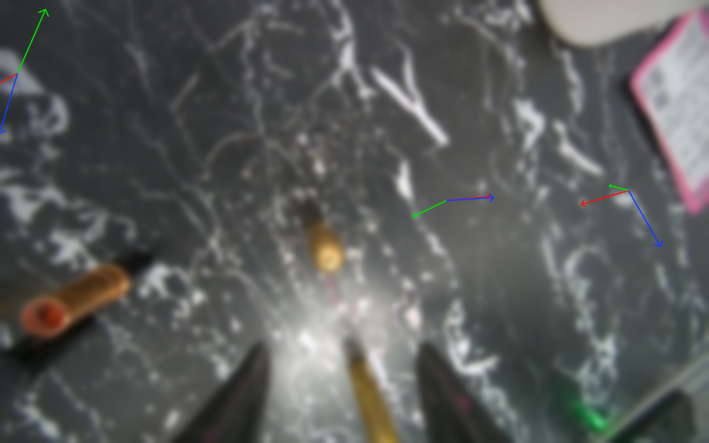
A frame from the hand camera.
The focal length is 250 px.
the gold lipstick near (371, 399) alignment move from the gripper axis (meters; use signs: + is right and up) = (0.018, -0.099)
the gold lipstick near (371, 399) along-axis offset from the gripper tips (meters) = 0.039
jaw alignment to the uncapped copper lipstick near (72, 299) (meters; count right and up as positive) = (-0.123, 0.006)
